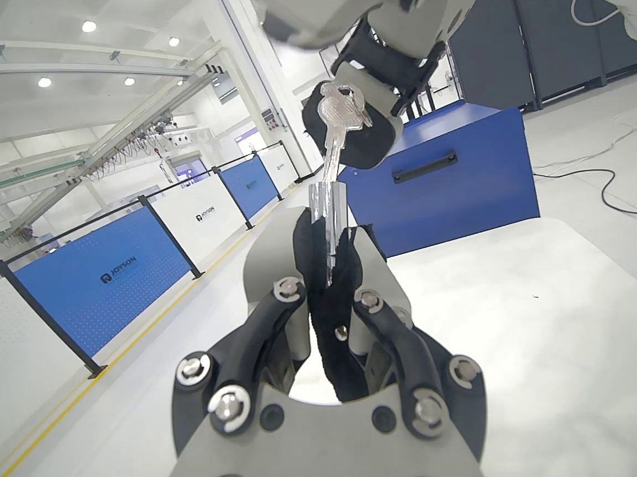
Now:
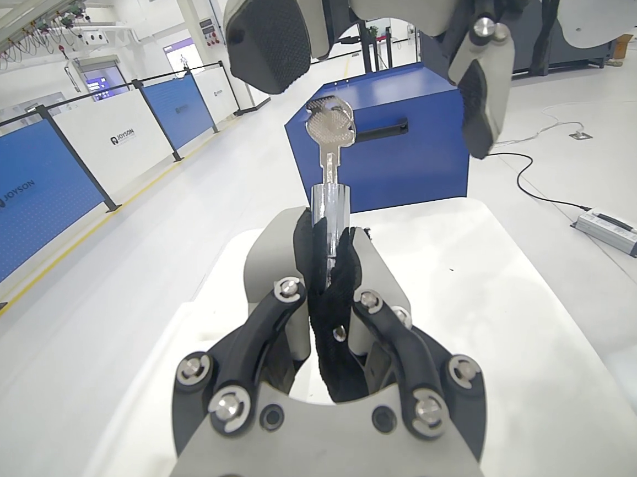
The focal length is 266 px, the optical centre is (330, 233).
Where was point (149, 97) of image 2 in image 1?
[225, 179]
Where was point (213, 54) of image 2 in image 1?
[274, 136]
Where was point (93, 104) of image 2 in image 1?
[182, 190]
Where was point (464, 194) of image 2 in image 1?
[536, 215]
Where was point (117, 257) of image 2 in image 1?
[200, 319]
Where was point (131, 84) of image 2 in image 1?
[211, 170]
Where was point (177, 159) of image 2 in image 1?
[249, 227]
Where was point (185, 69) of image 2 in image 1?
[252, 152]
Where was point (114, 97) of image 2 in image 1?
[198, 183]
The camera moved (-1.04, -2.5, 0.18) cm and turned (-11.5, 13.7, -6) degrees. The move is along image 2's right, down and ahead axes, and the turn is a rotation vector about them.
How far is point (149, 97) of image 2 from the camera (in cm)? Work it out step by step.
Same point in image 1: (225, 179)
Lens distortion: too large to triangulate
Depth ≈ 359.3 cm
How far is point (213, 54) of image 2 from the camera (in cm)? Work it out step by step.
Same point in image 1: (274, 136)
Lens distortion: too large to triangulate
Depth ≈ 499.3 cm
